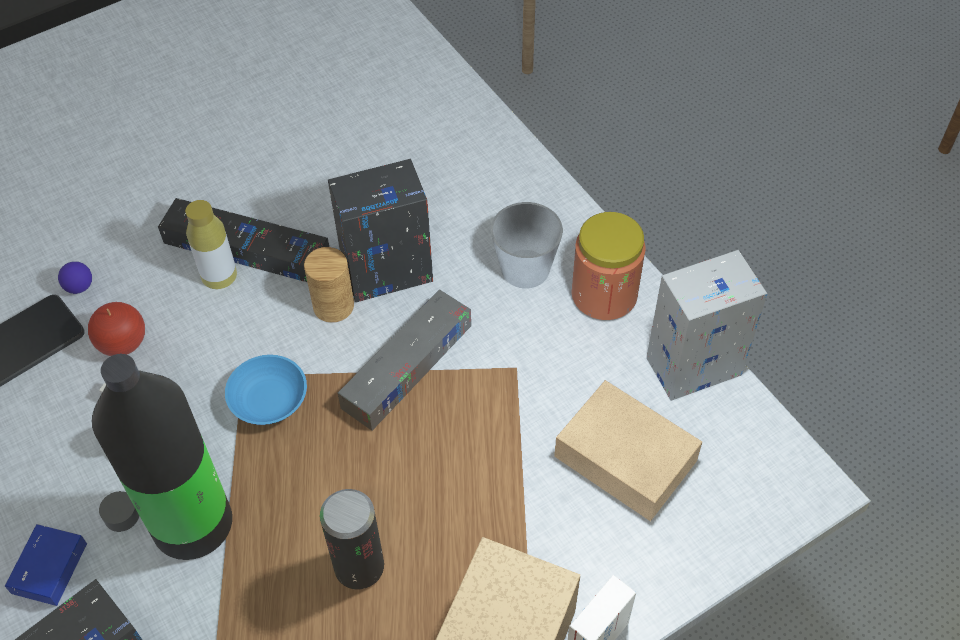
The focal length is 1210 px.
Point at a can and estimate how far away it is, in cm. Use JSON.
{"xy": [352, 538], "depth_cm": 115.7}
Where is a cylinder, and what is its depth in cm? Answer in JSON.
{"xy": [329, 284], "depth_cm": 139.6}
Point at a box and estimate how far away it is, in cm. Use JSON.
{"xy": [405, 359], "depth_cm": 138.2}
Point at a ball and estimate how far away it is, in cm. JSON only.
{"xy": [75, 277], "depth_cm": 145.9}
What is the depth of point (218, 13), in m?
1.778
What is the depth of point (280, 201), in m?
1.570
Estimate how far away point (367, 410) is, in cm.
134.4
